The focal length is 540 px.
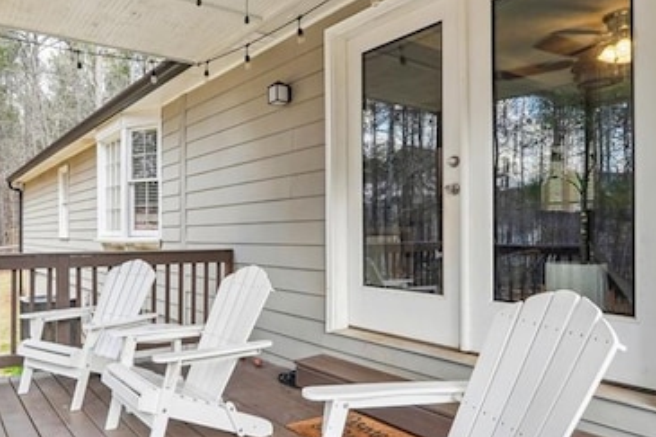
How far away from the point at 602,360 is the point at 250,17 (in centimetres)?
335

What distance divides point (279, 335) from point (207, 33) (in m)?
2.48

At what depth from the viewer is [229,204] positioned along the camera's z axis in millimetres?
5033

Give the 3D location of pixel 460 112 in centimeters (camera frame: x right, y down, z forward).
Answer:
(70, -57, 315)

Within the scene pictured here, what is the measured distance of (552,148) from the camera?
9.17 ft

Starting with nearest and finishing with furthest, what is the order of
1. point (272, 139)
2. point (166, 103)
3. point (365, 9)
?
point (365, 9)
point (272, 139)
point (166, 103)

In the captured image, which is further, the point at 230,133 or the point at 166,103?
the point at 166,103

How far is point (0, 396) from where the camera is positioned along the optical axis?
10.8ft

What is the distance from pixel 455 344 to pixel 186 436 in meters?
1.57

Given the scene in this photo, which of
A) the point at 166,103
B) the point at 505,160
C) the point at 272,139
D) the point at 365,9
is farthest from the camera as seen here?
the point at 166,103

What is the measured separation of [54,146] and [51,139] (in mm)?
8825

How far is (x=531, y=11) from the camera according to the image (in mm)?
2902

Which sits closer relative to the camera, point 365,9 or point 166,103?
point 365,9

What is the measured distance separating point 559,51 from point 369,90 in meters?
1.29

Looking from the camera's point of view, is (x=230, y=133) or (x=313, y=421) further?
(x=230, y=133)

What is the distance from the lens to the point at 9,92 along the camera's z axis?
54.5 ft

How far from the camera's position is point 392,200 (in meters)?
3.61

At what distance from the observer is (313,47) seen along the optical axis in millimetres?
4129

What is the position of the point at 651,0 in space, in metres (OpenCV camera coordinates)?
(1.26, -0.86, 2.45)

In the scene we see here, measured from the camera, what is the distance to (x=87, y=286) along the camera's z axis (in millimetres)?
9097

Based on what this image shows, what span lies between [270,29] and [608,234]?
2887 millimetres

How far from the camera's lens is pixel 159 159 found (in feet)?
21.2

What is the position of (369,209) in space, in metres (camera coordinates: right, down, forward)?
(0.26, -0.05, 3.77)
